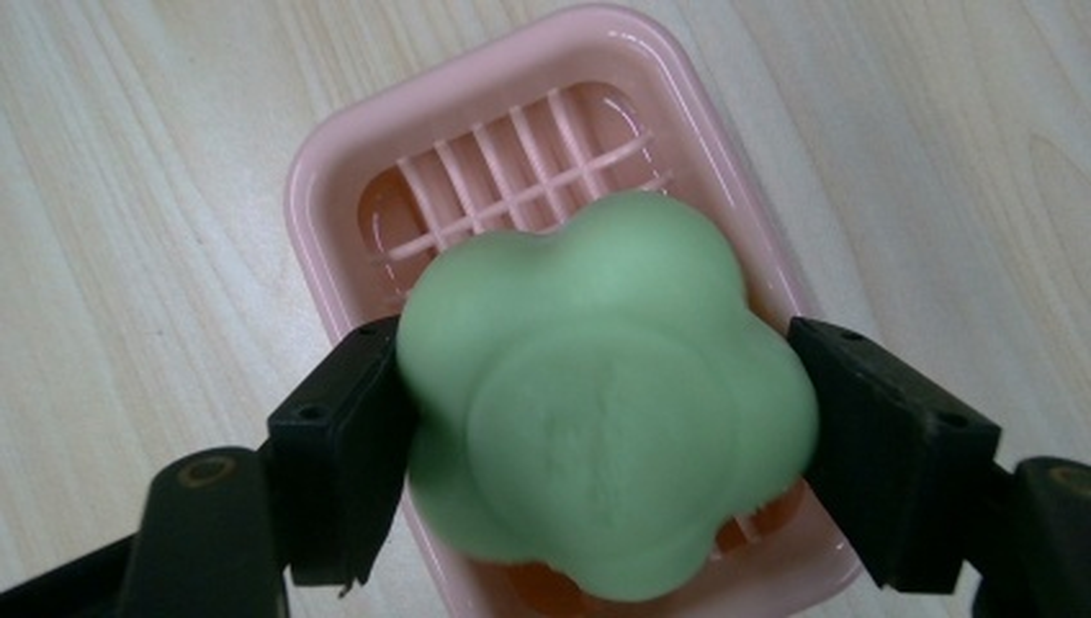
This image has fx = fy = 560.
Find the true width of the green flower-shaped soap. 5.2 centimeters.
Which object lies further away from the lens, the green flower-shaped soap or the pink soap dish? The pink soap dish.
